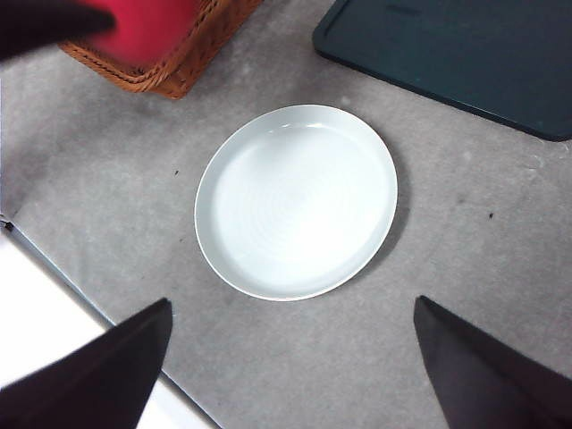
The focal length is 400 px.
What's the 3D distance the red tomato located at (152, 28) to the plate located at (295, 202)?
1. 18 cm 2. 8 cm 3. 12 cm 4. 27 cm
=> 1.
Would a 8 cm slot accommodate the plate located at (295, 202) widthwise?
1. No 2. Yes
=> 1.
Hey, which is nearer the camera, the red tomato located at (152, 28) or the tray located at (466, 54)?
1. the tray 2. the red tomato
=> 2.
